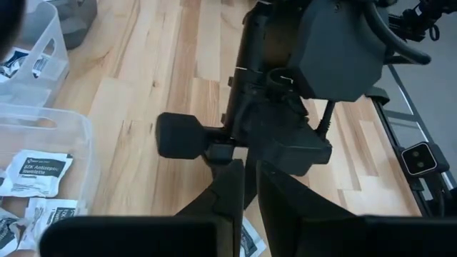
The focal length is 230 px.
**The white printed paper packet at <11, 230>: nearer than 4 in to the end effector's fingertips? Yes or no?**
No.

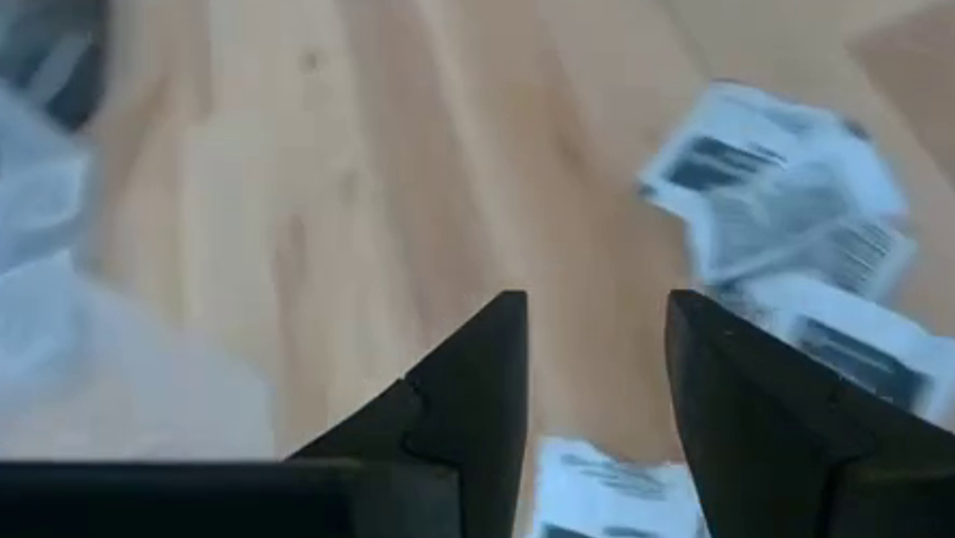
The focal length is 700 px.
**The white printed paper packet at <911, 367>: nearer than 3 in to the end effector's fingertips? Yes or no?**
No.

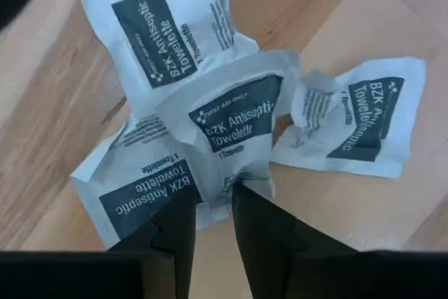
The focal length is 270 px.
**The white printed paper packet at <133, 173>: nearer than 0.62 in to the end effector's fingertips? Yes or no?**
No.

